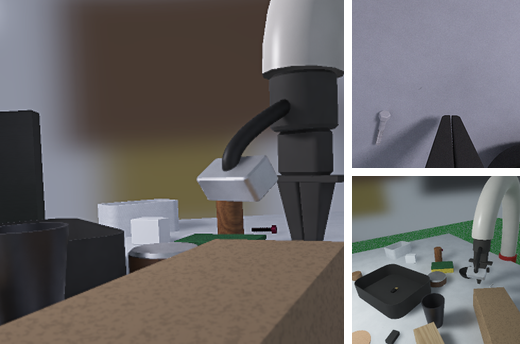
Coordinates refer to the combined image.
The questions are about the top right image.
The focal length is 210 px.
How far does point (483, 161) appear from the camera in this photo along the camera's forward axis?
0.166 meters

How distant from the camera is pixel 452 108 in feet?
0.443

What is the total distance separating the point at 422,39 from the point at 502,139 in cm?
9.5

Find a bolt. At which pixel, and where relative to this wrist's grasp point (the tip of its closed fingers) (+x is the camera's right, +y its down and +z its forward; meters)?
[383, 119], offset (-0.042, 0.002, 0.007)

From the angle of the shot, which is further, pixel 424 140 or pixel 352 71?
pixel 424 140

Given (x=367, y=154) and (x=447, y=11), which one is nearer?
(x=447, y=11)

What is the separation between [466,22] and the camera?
10.4cm

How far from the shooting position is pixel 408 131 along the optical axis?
0.481 ft

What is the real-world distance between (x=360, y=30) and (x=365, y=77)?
0.028m

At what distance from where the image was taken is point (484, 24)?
0.104 metres

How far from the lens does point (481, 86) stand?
0.412ft

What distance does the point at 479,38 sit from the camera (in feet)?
0.355

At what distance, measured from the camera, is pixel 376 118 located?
13.9 centimetres

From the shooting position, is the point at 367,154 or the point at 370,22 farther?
the point at 367,154

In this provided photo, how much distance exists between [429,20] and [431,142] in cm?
9.0

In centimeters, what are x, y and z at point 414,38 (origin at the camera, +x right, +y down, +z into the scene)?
(-1.1, -2.4, 10.8)

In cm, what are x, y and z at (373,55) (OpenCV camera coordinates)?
(-3.4, -1.5, 11.4)

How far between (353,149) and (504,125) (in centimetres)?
11.3
